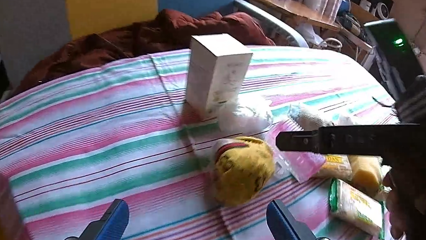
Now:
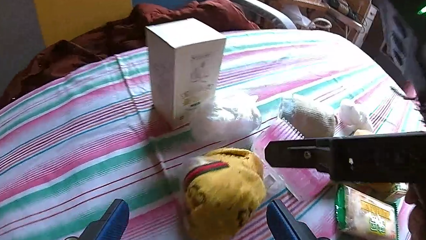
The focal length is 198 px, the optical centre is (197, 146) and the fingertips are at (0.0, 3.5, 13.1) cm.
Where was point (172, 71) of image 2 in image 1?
[211, 74]
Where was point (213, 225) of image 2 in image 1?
[236, 187]
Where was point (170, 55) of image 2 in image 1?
[212, 61]
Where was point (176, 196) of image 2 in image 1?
[204, 170]
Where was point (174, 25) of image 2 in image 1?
[213, 37]
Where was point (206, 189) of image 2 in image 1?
[234, 159]
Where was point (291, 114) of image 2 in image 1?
[296, 118]
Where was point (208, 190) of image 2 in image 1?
[235, 159]
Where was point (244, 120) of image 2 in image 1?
[260, 118]
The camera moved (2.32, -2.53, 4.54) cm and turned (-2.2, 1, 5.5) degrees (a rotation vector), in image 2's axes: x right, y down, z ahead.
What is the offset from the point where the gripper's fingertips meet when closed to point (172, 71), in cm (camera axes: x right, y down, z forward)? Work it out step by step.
Same point in image 1: (211, 74)
Lens distortion: small
Corrected for the turn = (211, 74) rotated by (2.2, -1, -5.5) degrees = (200, 64)
Parallax in x = 200 - 172 = 28 px
Pixels from centre = 200 - 197 = 3 px
Depth = (focal length * move right - pixels from centre * move ahead) / parallax = (198 * 2.32 - 3 * 4.54) / 28 = (459.36 - 13.62) / 28 = 445.74 / 28 = 15.9 cm
Right of the camera ≈ -2.1 cm
Down from the camera ≈ -6.3 cm
From the fingertips = (right, down, depth) - fingertips = (-2.1, -6.3, 15.9) - (0.0, 3.5, 13.1) = (-2.1, -9.8, 2.8) cm
Between the fingers? no
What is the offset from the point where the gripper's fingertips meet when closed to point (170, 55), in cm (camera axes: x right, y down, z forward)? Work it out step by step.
Same point in image 1: (212, 61)
Lens distortion: small
Corrected for the turn = (212, 61) rotated by (2.2, -1, -5.5) degrees = (200, 51)
Parallax in x = 200 - 170 = 30 px
Pixels from centre = 200 - 197 = 3 px
Depth = (focal length * move right - pixels from centre * move ahead) / parallax = (198 * 2.32 - 3 * 4.54) / 30 = (459.36 - 13.62) / 30 = 445.74 / 30 = 14.9 cm
Right of the camera ≈ -2.1 cm
Down from the camera ≈ -7.5 cm
From the fingertips = (right, down, depth) - fingertips = (-2.1, -7.5, 14.9) - (0.0, 3.5, 13.1) = (-2.1, -11.0, 1.8) cm
Between the fingers? no
